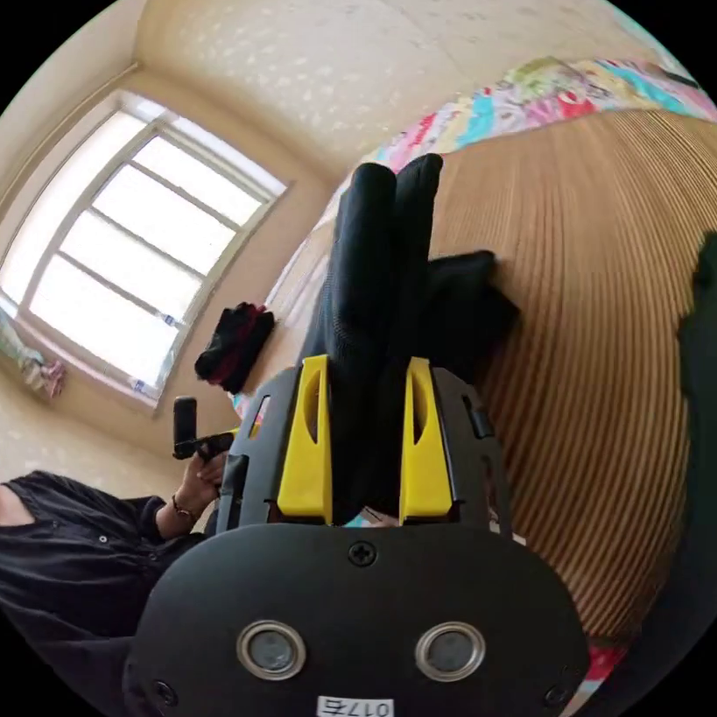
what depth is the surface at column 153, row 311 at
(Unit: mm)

1305

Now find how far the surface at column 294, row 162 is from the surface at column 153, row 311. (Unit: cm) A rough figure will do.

148

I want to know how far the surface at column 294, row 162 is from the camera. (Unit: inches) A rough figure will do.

59

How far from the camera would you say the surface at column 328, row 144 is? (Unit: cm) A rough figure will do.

130

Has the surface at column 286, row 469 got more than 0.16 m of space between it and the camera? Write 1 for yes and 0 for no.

0

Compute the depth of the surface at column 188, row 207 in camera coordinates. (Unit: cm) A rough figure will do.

132

